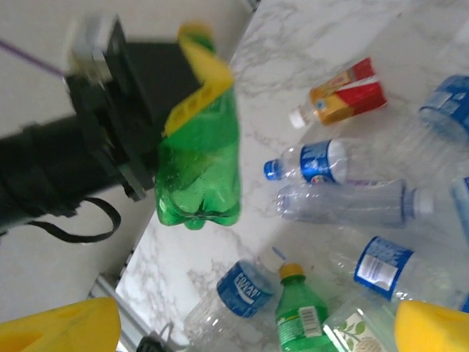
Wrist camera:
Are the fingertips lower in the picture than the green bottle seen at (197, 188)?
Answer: yes
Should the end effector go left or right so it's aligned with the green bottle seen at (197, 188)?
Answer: left
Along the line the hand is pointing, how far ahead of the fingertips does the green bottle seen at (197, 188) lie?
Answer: roughly 11.1 cm
